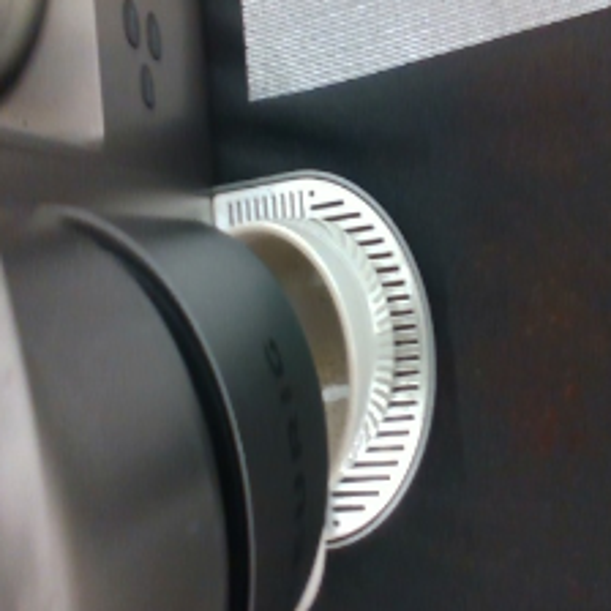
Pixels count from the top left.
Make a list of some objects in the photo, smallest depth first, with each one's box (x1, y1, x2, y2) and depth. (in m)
1. black coffee machine: [0, 0, 436, 611]; 0.152 m
2. white cup: [232, 221, 376, 488]; 0.394 m

